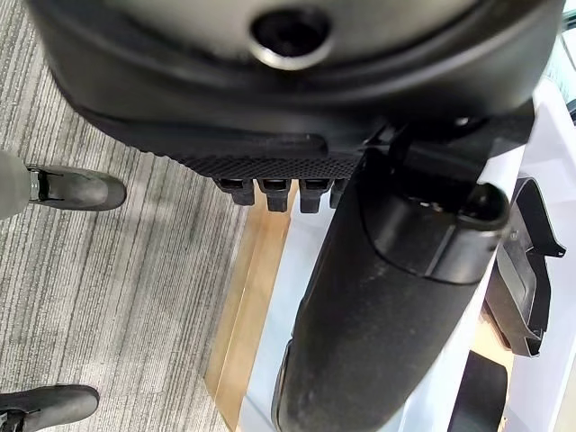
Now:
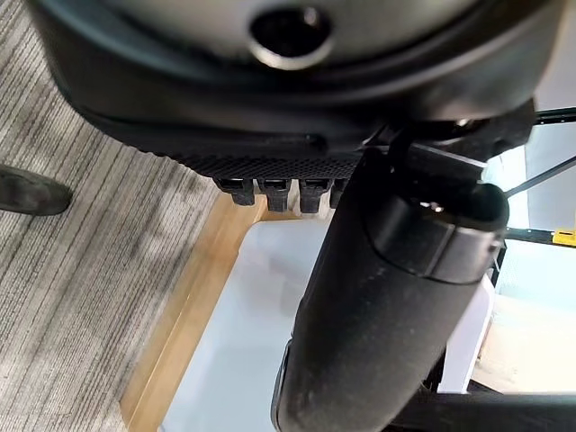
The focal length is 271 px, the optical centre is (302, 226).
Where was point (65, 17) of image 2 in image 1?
on the gripper
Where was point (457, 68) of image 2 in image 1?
on the gripper
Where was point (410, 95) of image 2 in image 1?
on the gripper
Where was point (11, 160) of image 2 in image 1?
[67, 161]
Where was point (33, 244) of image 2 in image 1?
[103, 238]
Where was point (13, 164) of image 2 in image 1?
[70, 164]
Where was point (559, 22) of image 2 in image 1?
on the gripper
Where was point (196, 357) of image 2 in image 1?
[266, 327]
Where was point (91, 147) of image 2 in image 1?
hidden
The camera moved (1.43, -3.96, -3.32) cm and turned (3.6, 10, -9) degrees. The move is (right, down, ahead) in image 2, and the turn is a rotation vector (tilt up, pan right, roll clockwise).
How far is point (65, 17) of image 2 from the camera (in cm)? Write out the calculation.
Same point in image 1: it moves with the camera, so can't triangulate
Estimated depth ≈ 3.9 cm
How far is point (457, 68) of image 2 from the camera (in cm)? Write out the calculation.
Same point in image 1: it moves with the camera, so can't triangulate
Estimated depth ≈ 4.3 cm
